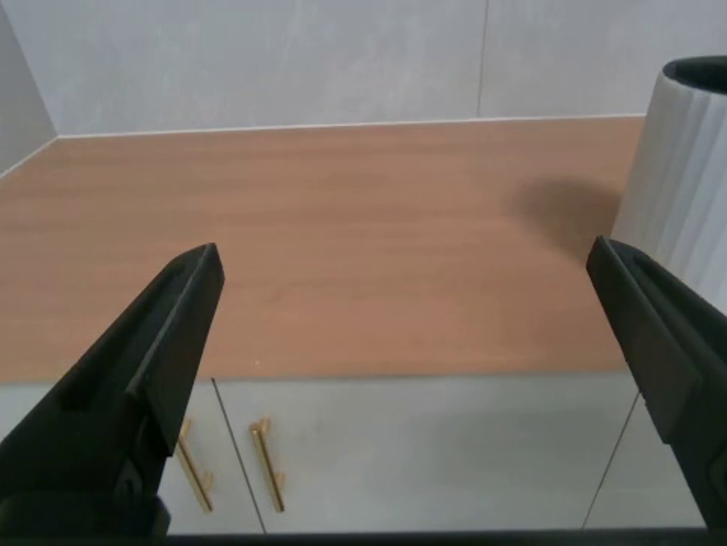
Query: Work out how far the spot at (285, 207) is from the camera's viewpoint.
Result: About 64.0 cm.
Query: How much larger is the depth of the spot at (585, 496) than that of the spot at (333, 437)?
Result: About 9.2 cm.
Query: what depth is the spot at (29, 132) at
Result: Depth: 83.4 cm.
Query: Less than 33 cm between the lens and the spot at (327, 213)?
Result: No.
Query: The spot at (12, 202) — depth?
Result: About 68.8 cm from the camera.
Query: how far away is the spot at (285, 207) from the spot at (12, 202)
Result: 39.1 cm or so.
